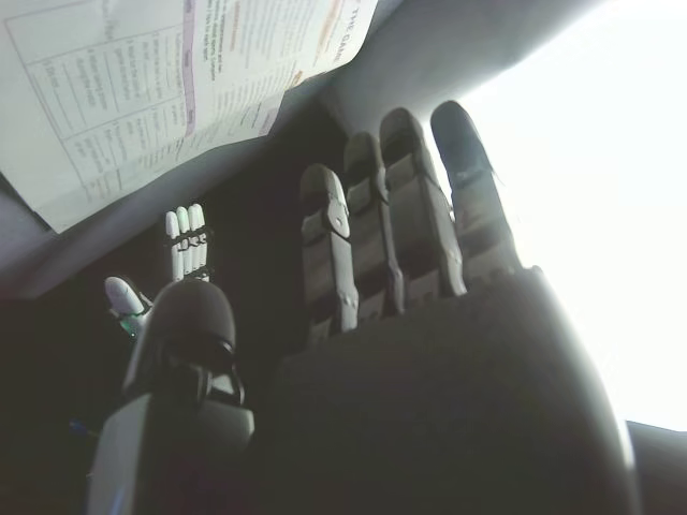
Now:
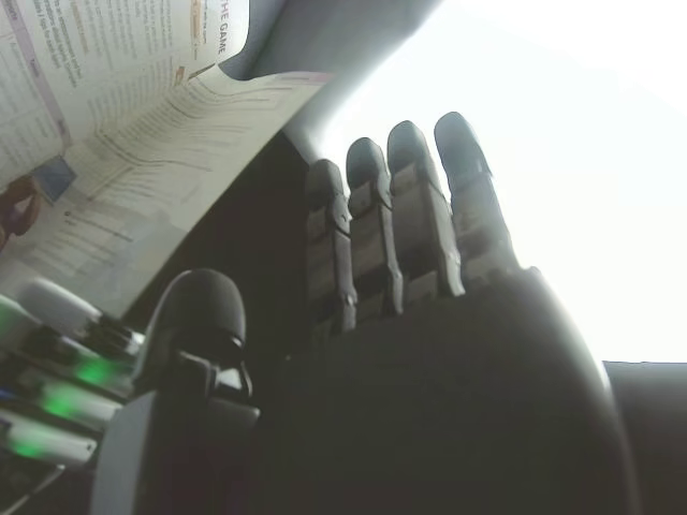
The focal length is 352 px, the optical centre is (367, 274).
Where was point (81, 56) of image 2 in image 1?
[227, 52]
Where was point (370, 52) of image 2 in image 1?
[465, 75]
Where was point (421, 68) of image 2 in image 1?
[514, 98]
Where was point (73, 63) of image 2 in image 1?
[218, 58]
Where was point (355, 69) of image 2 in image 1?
[445, 90]
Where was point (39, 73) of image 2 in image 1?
[189, 64]
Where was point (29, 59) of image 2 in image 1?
[186, 50]
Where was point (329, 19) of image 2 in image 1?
[428, 39]
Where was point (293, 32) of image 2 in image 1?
[388, 46]
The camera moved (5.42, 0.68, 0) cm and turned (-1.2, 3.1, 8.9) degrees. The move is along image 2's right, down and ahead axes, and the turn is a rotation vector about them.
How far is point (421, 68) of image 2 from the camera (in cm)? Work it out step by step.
Same point in image 1: (514, 98)
Lens distortion: small
With the camera's turn undone = (514, 98) rotated by (1.2, -3.1, -8.9) degrees = (465, 73)
Disparity in x = 465 - 421 = 44 px
Pixels from centre = 465 - 367 = 98 px
Depth = (focal length · move right - pixels from centre · move ahead) / disparity = (352 · 5.42 - 98 · 0) / 44 = (1907.84 - 0) / 44 = 1907.84 / 44 = 43.4 cm
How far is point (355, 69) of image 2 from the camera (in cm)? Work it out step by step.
Same point in image 1: (445, 90)
Lens distortion: small
With the camera's turn undone = (445, 90) rotated by (1.2, -3.1, -8.9) degrees = (396, 74)
Disparity in x = 396 - 355 = 41 px
Pixels from centre = 396 - 367 = 29 px
Depth = (focal length · move right - pixels from centre · move ahead) / disparity = (352 · 5.42 - 29 · 0) / 41 = (1907.84 - 0) / 41 = 1907.84 / 41 = 46.5 cm
